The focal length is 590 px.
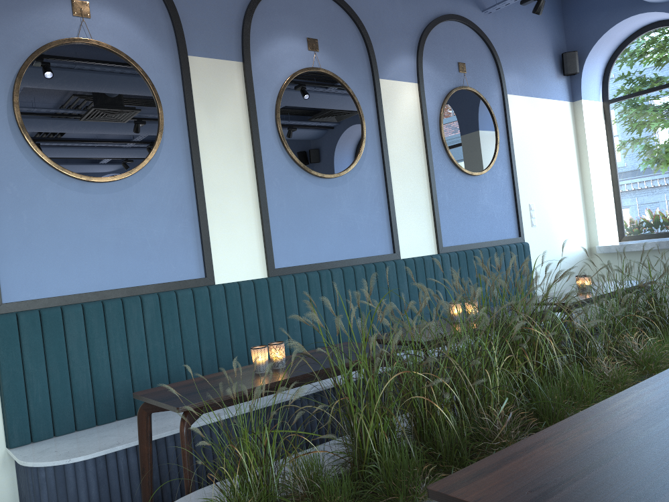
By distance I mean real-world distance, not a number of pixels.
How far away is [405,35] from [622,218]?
12.0 feet

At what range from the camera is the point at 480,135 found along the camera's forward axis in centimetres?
578

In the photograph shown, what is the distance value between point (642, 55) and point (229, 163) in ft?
17.1

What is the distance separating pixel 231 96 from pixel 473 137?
2.59 m

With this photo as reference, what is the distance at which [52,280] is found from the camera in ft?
10.9

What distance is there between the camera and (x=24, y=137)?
3273mm

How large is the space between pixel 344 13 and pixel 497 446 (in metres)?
3.82

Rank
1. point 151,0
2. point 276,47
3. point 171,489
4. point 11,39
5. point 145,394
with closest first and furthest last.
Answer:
point 145,394, point 171,489, point 11,39, point 151,0, point 276,47

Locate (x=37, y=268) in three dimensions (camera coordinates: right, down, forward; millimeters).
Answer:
(-1641, 96, 3279)

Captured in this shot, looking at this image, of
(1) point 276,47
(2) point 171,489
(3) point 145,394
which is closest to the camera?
(3) point 145,394

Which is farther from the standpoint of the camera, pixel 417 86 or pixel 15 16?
pixel 417 86

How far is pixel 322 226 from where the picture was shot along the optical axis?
452 centimetres

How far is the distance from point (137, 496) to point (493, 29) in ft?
17.5

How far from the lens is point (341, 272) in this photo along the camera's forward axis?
450 centimetres

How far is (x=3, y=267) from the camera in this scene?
317 centimetres

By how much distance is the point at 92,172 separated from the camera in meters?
3.49

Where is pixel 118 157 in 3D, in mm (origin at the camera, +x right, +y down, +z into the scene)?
(-1304, -564, 3592)

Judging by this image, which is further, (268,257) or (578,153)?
(578,153)

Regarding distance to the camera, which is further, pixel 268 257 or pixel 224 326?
pixel 268 257

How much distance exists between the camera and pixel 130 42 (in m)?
3.71

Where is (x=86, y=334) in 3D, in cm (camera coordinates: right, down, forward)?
(-140, 47, 335)

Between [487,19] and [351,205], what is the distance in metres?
2.75

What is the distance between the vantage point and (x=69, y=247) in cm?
339
